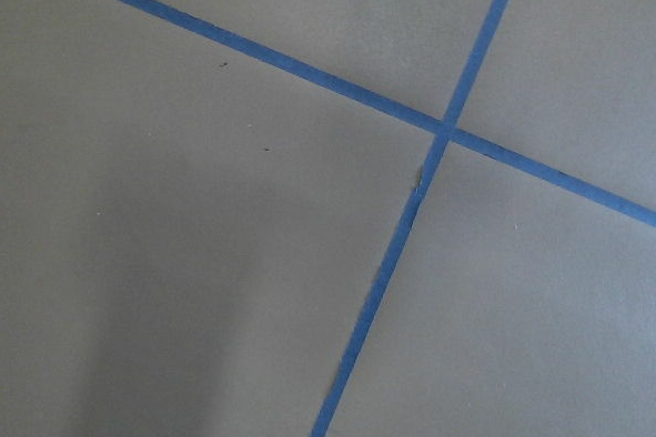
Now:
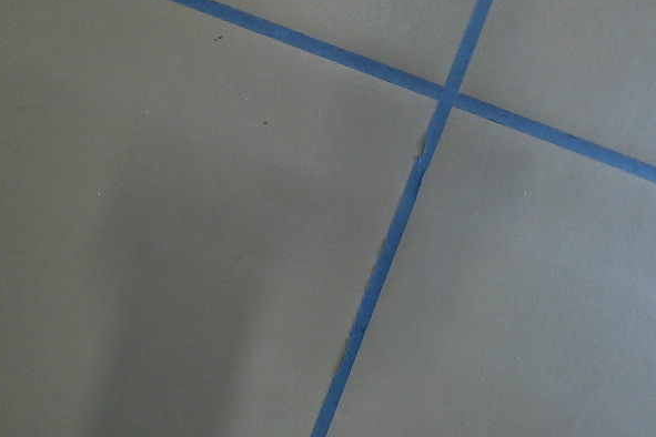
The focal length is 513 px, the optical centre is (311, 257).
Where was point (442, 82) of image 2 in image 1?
[440, 117]
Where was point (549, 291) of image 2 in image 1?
[536, 321]
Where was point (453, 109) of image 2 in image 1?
[450, 143]
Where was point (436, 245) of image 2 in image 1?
[429, 274]
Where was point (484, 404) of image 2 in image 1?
[470, 429]
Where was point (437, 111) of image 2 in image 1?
[435, 144]
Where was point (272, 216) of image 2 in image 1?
[271, 241]
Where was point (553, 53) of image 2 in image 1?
[547, 93]
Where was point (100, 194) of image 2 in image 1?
[100, 214]
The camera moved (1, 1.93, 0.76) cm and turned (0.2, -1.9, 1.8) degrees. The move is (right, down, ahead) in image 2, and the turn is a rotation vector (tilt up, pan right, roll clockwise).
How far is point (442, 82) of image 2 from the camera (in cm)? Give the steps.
Same point in image 1: (440, 117)
Lens distortion: small
With the camera's turn undone = (440, 117) rotated by (-0.2, 1.9, -1.8) degrees = (454, 113)
Shift in y = 113 - 82 = 31 px
Pixels from centre = 113 - 257 = -144 px
Depth = (focal length * move down - pixels from centre * move ahead) / shift = (513 * 1.93 - (-144) * 0.76) / 31 = (990.09 - (-109.44)) / 31 = 1099.53 / 31 = 35.5 cm
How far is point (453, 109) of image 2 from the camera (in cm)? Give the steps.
Same point in image 1: (450, 143)
Lens distortion: small
With the camera's turn undone = (450, 143) rotated by (-0.2, 1.9, -1.8) degrees = (465, 139)
Shift in y = 139 - 109 = 30 px
Pixels from centre = 139 - 257 = -118 px
Depth = (focal length * move down - pixels from centre * move ahead) / shift = (513 * 1.93 - (-118) * 0.76) / 30 = (990.09 - (-89.68)) / 30 = 1079.77 / 30 = 36.0 cm
